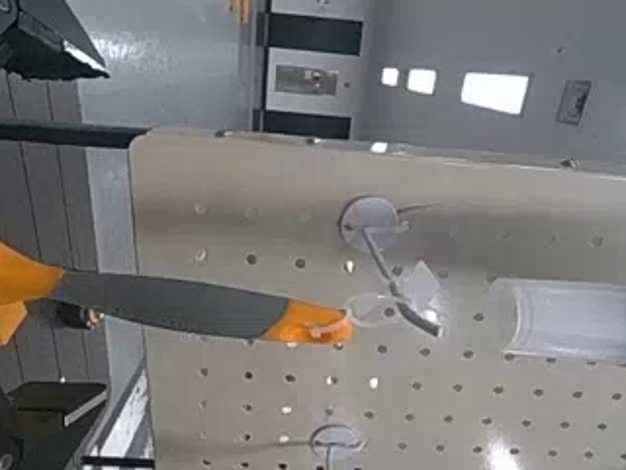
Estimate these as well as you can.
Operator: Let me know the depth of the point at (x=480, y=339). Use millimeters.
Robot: About 277 mm.
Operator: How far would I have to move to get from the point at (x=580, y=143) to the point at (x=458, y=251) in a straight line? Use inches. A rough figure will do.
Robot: About 101 in.
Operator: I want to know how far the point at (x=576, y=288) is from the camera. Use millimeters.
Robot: About 165 mm.
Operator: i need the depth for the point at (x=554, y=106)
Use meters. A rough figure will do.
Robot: About 2.57 m.
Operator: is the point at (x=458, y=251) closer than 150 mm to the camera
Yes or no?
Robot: No.
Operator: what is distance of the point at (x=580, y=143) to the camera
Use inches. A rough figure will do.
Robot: About 93 in.
